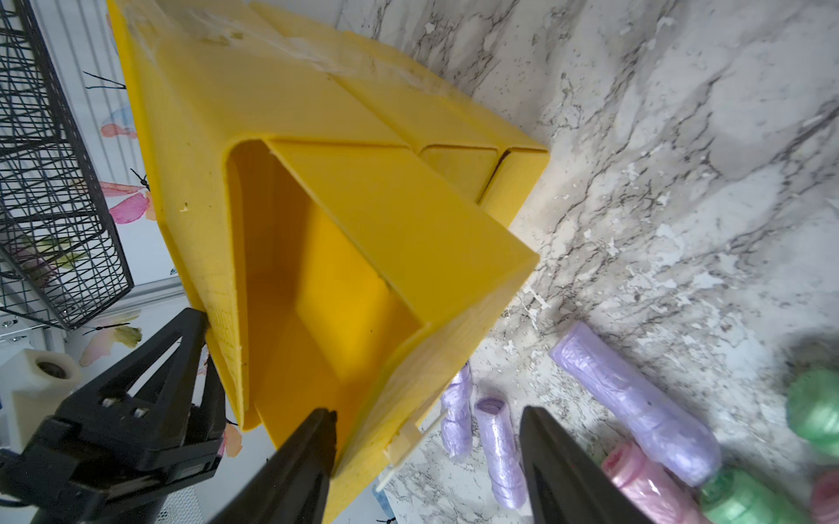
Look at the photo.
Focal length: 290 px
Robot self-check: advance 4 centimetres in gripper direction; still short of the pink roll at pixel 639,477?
Yes.

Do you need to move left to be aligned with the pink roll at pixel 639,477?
No.

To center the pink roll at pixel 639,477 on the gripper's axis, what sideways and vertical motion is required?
15.6 centimetres to the right and 13.8 centimetres down.

